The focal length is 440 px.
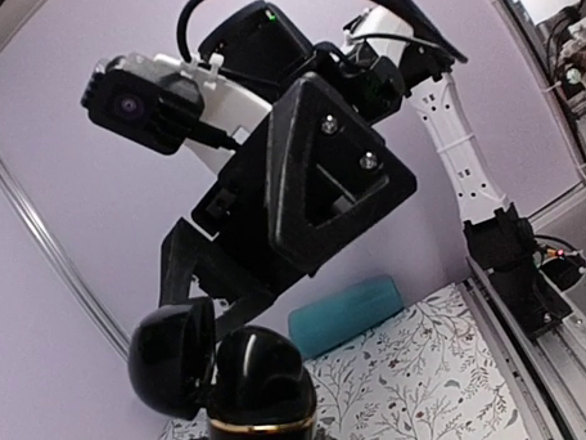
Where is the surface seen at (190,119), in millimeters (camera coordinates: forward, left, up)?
(201, 48, 48)

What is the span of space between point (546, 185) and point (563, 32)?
0.287 metres

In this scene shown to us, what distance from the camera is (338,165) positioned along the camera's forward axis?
172 millimetres

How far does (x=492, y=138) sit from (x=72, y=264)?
91.2 cm

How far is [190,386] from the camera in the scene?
76 mm

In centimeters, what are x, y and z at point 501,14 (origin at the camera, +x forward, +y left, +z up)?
(65.9, -37.2, 36.0)

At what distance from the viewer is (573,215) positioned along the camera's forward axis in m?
0.666

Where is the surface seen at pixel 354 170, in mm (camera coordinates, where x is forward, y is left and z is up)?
(172, -24, 20)

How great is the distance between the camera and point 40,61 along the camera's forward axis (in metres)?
0.783

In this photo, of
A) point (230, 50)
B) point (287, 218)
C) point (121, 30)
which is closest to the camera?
point (287, 218)

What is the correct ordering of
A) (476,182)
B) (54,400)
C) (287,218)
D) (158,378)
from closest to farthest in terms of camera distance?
(158,378)
(287,218)
(476,182)
(54,400)

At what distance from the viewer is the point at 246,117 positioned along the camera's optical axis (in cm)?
22.0

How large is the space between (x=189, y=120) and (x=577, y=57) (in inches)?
47.83

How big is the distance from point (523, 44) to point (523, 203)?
0.962 ft

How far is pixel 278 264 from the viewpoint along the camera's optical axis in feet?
0.752

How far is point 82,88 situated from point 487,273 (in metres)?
0.834

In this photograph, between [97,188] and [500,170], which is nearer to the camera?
[500,170]

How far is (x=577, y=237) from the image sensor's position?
607 mm

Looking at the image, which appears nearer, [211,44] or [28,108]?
[211,44]

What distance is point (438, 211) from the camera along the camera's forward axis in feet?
2.598

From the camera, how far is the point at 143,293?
0.903m

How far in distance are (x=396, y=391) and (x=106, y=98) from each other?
550 mm

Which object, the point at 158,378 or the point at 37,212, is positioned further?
the point at 37,212
